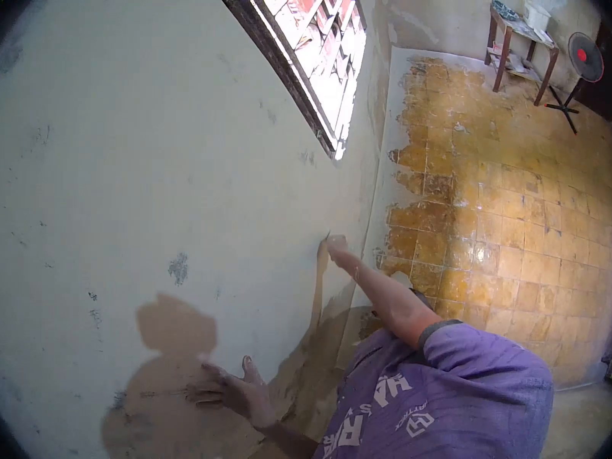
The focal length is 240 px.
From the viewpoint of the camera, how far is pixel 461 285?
119.9cm

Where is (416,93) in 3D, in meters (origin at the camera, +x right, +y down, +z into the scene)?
(0.880, -1.093, 1.501)

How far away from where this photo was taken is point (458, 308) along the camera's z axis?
1177 millimetres

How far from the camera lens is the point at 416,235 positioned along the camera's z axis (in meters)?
1.36

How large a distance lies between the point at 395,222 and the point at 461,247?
1.542ft

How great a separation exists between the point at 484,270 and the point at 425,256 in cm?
42.4

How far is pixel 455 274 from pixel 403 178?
2.344 feet

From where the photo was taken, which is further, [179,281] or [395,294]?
[395,294]

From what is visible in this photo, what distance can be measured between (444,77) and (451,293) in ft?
5.66

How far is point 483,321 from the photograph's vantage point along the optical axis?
1.09 metres

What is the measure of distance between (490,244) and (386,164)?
0.89 meters

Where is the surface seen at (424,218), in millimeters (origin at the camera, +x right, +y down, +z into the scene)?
(755, -68, 1360)

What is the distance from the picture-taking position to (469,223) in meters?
1.23

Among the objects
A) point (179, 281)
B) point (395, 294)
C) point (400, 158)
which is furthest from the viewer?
point (400, 158)

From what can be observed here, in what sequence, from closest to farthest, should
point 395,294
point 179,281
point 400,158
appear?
point 179,281, point 395,294, point 400,158

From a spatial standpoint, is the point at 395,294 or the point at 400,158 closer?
the point at 395,294

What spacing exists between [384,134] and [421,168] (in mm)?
374

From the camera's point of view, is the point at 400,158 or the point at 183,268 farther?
the point at 400,158

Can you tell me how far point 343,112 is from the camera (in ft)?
2.56

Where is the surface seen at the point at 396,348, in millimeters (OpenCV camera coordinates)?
(179, 237, 401)

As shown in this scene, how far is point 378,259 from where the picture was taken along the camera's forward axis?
1423 mm

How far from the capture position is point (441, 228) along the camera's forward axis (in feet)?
4.25

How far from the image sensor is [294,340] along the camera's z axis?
64.4 centimetres
